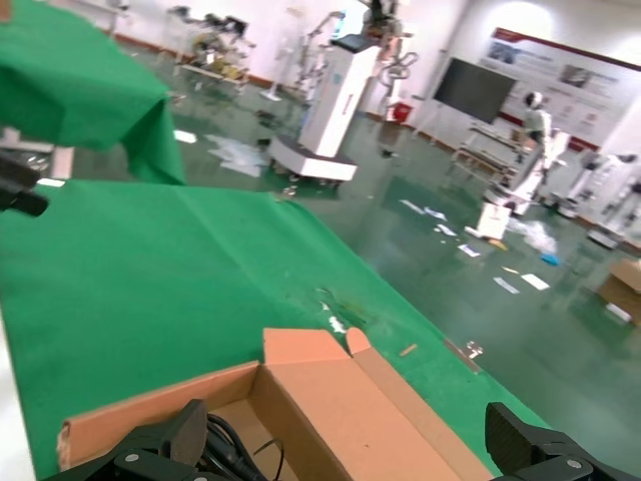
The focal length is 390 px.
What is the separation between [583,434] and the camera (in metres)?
1.866

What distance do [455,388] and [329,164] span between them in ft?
8.722

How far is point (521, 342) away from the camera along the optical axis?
2.382m

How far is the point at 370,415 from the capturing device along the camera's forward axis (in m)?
0.435

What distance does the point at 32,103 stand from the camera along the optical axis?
1.190 m

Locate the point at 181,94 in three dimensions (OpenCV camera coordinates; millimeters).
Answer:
(-1519, -1602, 4211)

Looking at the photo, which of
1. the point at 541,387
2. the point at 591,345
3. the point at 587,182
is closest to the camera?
the point at 541,387

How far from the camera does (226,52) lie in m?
5.192

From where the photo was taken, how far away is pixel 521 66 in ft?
18.463

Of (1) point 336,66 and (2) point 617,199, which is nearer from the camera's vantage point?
(1) point 336,66

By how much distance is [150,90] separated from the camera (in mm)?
1373

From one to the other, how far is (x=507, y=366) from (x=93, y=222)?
2.167 m

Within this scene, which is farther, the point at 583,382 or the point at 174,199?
the point at 583,382

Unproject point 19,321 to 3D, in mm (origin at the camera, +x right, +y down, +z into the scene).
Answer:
(-304, 78, 388)

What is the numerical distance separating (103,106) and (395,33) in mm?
2124

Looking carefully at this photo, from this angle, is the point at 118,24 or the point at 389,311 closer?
the point at 389,311

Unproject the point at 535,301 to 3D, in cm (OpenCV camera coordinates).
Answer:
(160.6, 43.8, 294.3)

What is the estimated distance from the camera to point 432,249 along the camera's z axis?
3.072 meters

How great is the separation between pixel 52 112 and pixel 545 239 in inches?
182.99

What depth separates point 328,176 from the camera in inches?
124.55

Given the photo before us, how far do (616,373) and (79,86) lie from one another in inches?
126.21

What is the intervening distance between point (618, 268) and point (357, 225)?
2.303 meters

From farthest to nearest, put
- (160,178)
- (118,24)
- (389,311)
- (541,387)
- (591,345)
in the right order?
(118,24) → (591,345) → (541,387) → (160,178) → (389,311)
